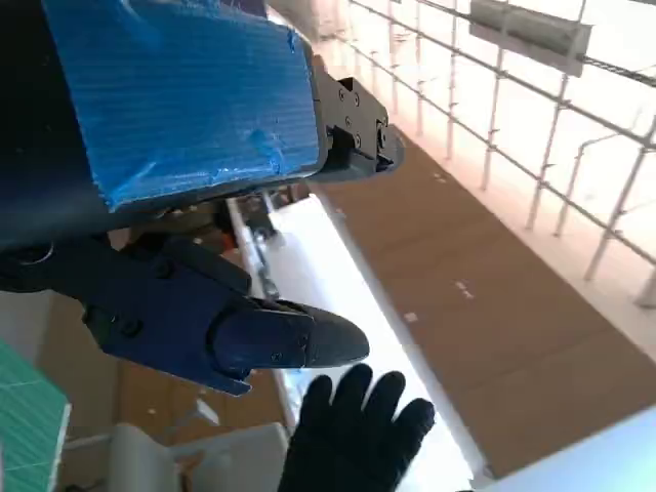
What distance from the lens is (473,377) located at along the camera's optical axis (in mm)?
1791

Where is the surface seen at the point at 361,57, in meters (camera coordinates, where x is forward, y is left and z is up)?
(4.535, -0.392, 2.162)

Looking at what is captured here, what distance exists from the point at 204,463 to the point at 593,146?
2.702 metres

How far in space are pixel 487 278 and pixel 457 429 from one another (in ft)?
2.669

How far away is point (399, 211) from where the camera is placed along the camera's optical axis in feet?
8.780

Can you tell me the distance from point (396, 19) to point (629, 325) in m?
3.285

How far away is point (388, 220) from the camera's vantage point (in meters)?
2.634

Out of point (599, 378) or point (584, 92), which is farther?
point (584, 92)

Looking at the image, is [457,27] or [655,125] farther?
[457,27]

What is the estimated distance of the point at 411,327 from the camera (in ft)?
6.716

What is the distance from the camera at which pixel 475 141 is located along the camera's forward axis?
10.697 ft

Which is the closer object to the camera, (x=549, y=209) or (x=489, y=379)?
(x=489, y=379)

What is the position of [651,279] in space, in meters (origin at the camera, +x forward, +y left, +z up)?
(2.130, -1.739, -0.164)

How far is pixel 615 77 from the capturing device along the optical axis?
2.234 meters

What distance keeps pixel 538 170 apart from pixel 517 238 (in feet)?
2.587

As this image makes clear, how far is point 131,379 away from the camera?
81.89 inches

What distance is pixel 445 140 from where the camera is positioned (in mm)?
3513

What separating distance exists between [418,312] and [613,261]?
1241mm

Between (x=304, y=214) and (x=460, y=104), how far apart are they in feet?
5.268

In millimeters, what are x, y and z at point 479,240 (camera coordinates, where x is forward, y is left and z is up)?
(2350, -893, 48)

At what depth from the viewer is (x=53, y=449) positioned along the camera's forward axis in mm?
453
